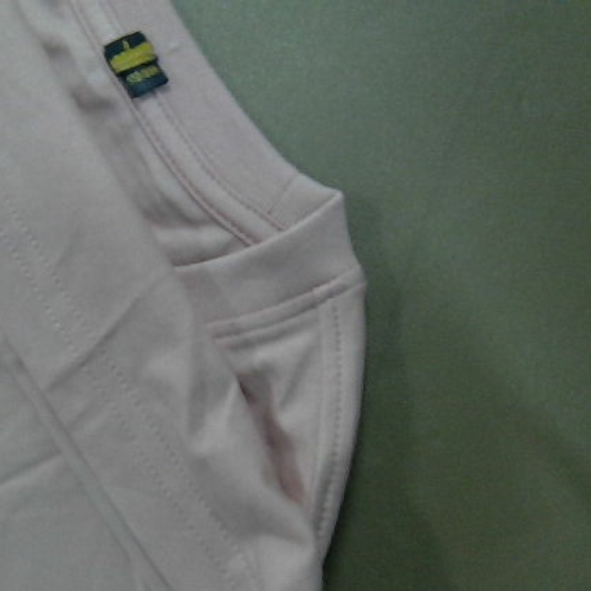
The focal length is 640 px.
Along the viewing direction, how far away is the black tag located at (132,61) (centimeters)? A rough figure will do.
Answer:
I'd estimate 18 cm.
Does the black tag located at (132,61) measure less than 2.7 cm from side to side? Yes or no?
Answer:
yes
